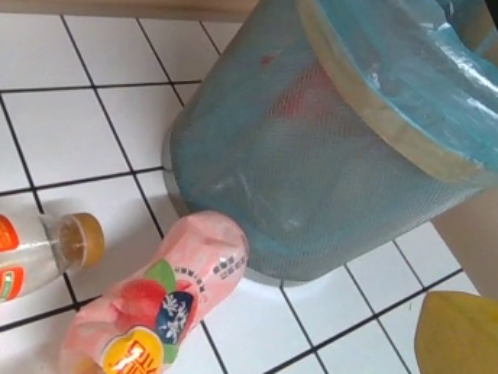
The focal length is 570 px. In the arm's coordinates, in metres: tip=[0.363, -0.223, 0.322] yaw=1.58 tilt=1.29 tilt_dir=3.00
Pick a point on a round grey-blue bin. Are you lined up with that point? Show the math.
Round grey-blue bin: pixel (356, 107)
Going straight down, the gripper lands: below the image
Offset right in the image ≈ 0.179 m
Offset up in the image ≈ 0.212 m
Image right, in the arm's axes = (cos(yaw), sin(yaw)) = (cos(1.58), sin(1.58)) = (-0.009, 1.000)
Image up, in the arm's axes = (-sin(yaw), cos(yaw)) = (-1.000, -0.009)
Move = offset right × image right + offset up × image up = 0.179 × (-0.009, 1.000) + 0.212 × (-1.000, -0.009) = (-0.214, 0.177) m
New position = tip + move = (0.363, -0.223) + (-0.214, 0.177) = (0.149, -0.046) m
Distance to move = √((-0.214)² + 0.177²) = 0.278 m
Lined up (within 0.02 m)? 0.278 ≥ 0.02, so no
